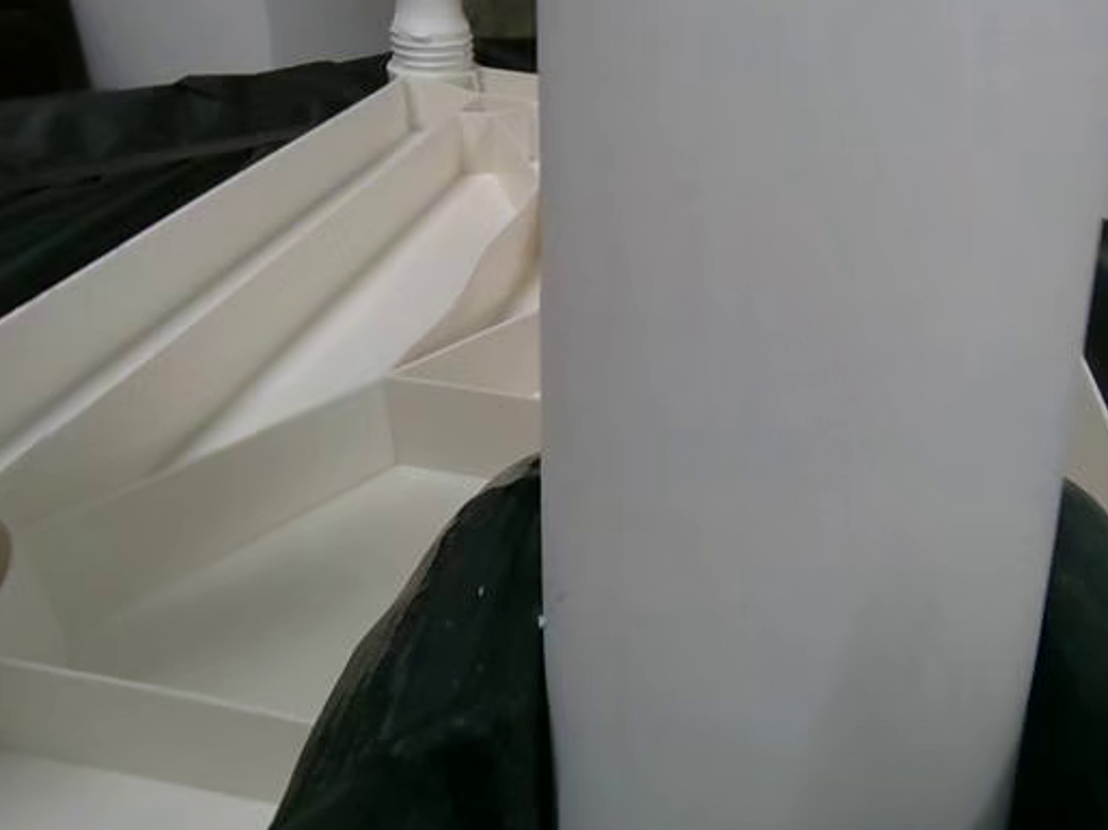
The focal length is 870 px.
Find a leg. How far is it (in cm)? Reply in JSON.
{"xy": [824, 307], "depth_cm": 5.3}
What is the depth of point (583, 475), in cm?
6.0
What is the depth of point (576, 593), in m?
0.060
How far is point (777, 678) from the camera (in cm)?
5.5
